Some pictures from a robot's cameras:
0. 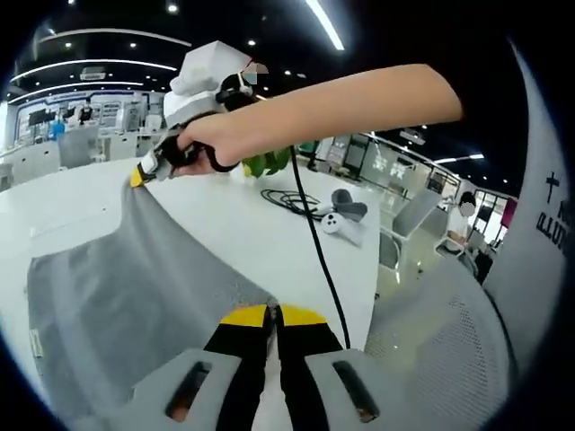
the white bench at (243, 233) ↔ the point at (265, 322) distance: 33.8 centimeters
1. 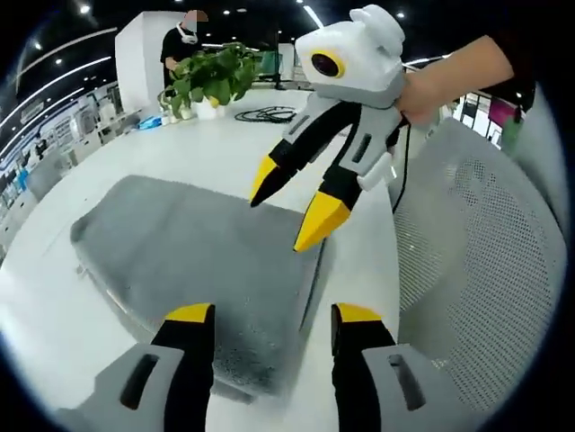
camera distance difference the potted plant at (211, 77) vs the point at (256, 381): 36.6 centimeters
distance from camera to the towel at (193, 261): 17.4 centimeters
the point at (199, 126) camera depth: 53.8 centimeters
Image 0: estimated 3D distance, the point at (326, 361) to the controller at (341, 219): 50.5 centimeters
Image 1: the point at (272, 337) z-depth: 12.3 centimeters
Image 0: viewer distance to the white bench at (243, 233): 41.5 centimeters
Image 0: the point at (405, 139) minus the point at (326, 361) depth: 449.4 centimeters
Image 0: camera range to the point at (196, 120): 17.7 centimeters
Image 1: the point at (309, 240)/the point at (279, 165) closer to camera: the point at (309, 240)
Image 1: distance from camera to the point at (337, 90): 12.6 centimeters
